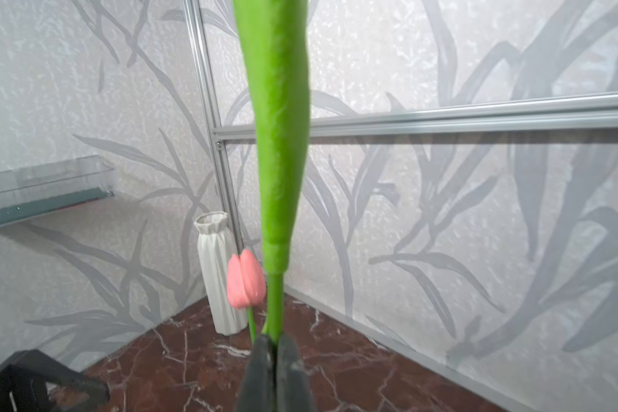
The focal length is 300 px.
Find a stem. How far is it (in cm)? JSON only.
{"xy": [274, 325], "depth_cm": 8.8}
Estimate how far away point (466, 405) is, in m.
0.428
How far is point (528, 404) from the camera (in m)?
0.429
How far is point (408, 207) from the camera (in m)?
0.499
